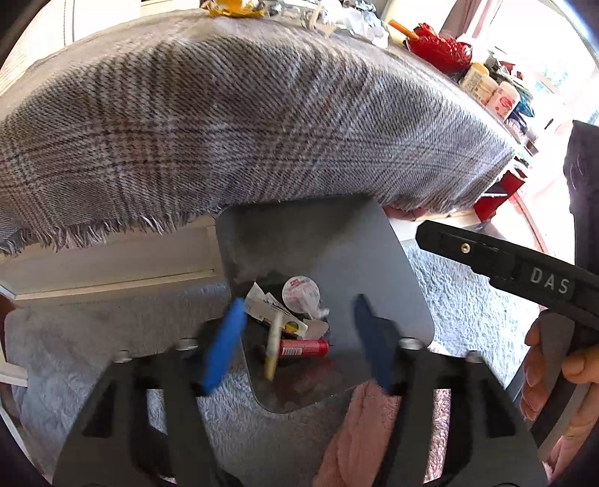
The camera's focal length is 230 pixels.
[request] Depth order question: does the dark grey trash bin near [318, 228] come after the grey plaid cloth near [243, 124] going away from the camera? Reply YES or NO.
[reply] YES
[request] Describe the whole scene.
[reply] A gripper with two dark fingers reaches toward a dark bin that holds a few pieces of rubbish, including a red item. Beside it, a surface draped in a fringed plaid cloth has bottles and other clutter on top. The floor has grey, carpet-like coverings, a pink cloth lies near the bin, and a hand is visible at the right by a dark part marked DAS.
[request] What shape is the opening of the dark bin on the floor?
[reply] A rectangle with rounded corners
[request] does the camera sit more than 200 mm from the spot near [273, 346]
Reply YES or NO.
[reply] NO
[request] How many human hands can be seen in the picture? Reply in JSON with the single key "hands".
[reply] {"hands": 1}
